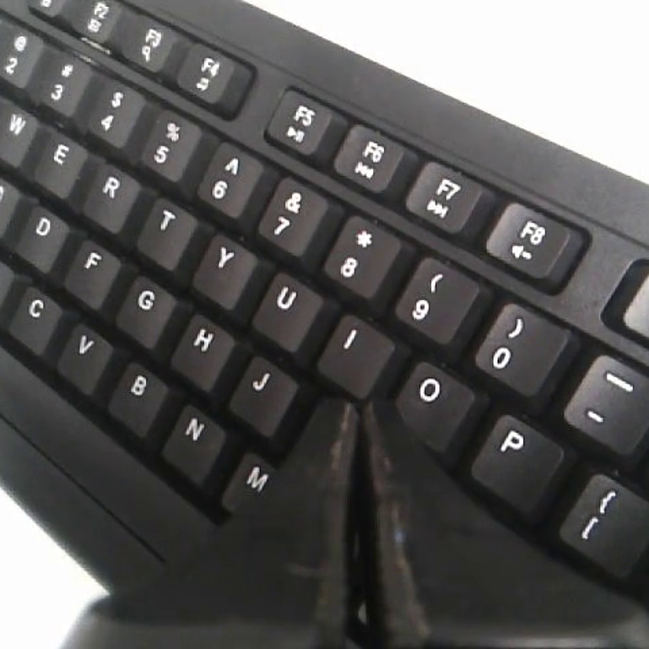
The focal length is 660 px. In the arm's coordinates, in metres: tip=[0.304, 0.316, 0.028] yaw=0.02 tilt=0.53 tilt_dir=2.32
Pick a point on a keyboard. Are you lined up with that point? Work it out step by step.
Keyboard: pixel (191, 235)
Where the gripper would land: (390, 463)
Offset right in the image ≈ -0.052 m
Offset up in the image ≈ 0.049 m
Image right, in the arm's axes = (cos(yaw), sin(yaw)) = (cos(0.02), sin(0.02)) = (1.000, 0.020)
Image up, in the arm's axes = (-sin(yaw), cos(yaw)) = (-0.020, 1.000)
Move = offset right × image right + offset up × image up = -0.052 × (1.000, 0.020) + 0.049 × (-0.020, 1.000) = (-0.053, 0.048) m
Target = tip + move = (0.304, 0.316) + (-0.053, 0.048) = (0.251, 0.364) m
Distance to move = √((-0.053)² + 0.048²) = 0.072 m
Lined up (within 0.02 m)? 0.072 ≥ 0.02, so no
